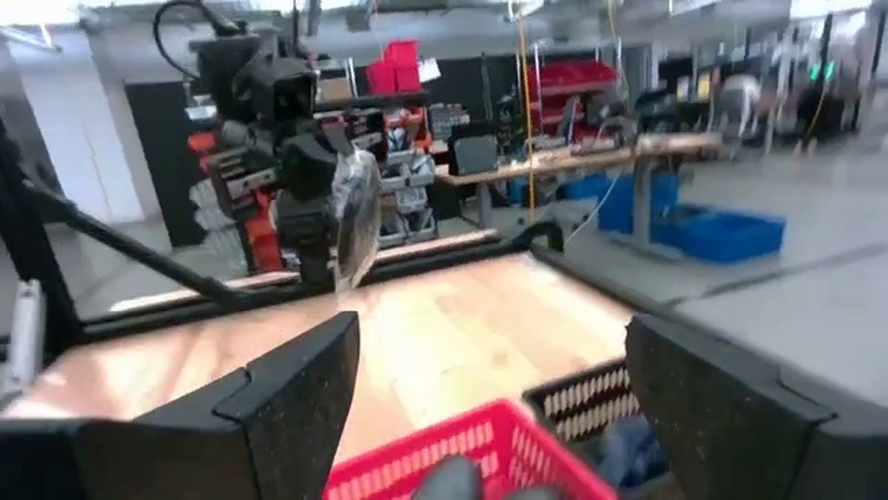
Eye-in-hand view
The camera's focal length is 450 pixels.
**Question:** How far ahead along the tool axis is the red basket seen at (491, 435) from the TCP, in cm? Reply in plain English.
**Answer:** The along-axis distance from the fingertips to the red basket seen at (491, 435) works out to 15.4 centimeters.

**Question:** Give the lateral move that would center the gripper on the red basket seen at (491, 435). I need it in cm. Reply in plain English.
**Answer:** Laterally, the red basket seen at (491, 435) lies away from the gripper tips by 2.2 centimeters to the right.

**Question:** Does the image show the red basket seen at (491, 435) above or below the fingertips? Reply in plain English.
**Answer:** The red basket seen at (491, 435) appears below the fingertips in the image.

